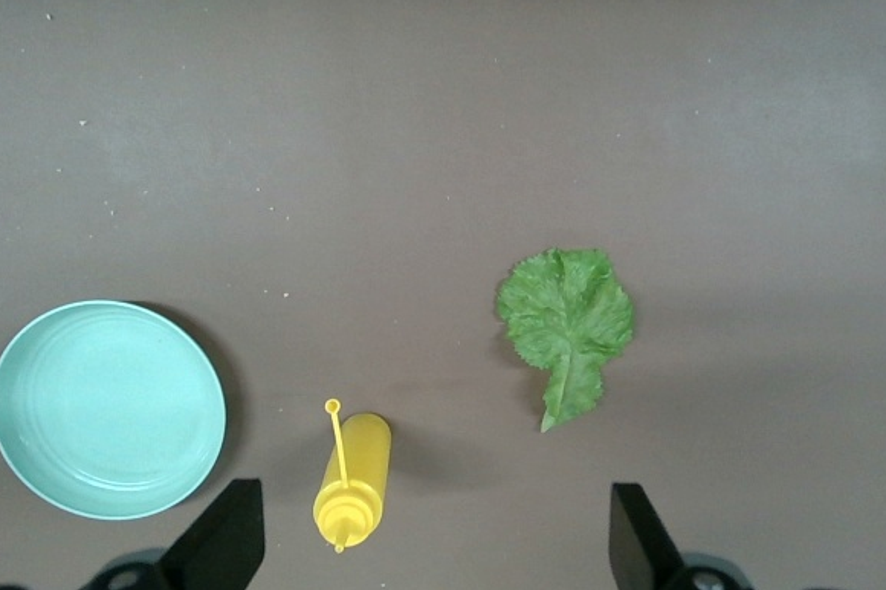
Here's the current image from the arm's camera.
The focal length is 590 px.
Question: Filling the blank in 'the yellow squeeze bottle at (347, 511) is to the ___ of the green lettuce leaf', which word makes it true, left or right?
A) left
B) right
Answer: A)

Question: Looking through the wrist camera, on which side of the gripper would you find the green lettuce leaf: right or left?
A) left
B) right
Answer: B)

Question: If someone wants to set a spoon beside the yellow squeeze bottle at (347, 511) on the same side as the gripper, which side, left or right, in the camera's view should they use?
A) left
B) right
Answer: B)

